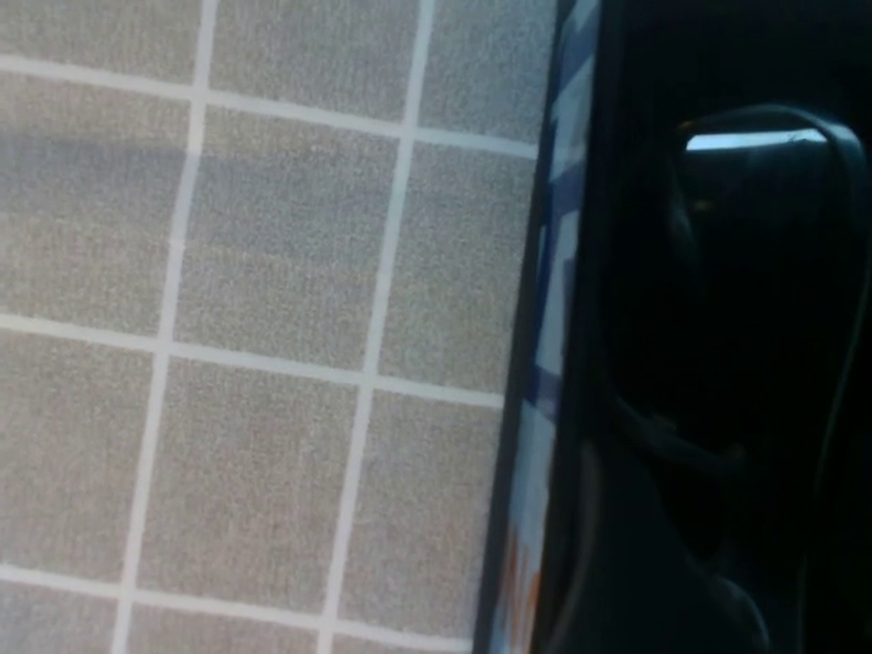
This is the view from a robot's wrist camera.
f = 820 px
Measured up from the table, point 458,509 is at 0.00 metres.
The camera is 0.16 metres above the table.
